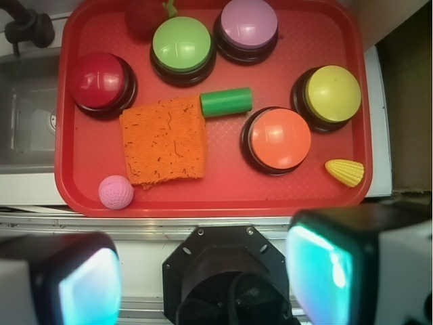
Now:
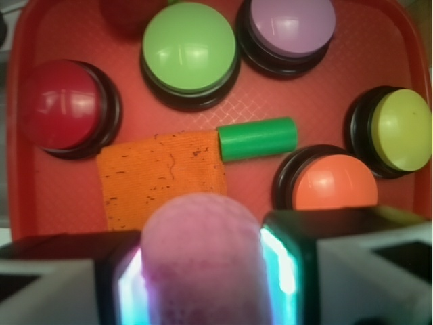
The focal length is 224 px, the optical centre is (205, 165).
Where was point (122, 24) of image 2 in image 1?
[138, 31]
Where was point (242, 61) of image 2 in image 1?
[218, 54]
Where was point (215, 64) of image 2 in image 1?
[197, 53]
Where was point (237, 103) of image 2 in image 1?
[215, 81]
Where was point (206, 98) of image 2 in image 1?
[192, 76]
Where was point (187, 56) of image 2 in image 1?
[180, 50]
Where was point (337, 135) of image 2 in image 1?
[286, 102]
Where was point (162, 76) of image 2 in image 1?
[163, 61]
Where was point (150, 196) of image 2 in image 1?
[154, 141]
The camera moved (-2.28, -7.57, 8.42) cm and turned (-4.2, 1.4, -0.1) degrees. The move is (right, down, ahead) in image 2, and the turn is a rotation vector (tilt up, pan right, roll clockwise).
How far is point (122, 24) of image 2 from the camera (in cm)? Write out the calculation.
In image 1: (138, 31)
Lens distortion: too large to triangulate
Depth by eye: about 17.9 cm
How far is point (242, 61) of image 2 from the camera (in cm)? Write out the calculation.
In image 1: (218, 54)
Lens distortion: small
Corrected for the turn = (218, 54) rotated by (4.2, -1.4, 0.1) degrees = (213, 33)
Parallax in x = 213 - 242 = -29 px
Pixels from centre = 213 - 205 = 8 px
Depth = (focal length * move right - pixels from centre * move ahead) / parallax = (224 * (-2.28) - 8 * 8.42) / (-29) = (-510.72 - 67.36) / (-29) = -578.08 / (-29) = 19.9 cm
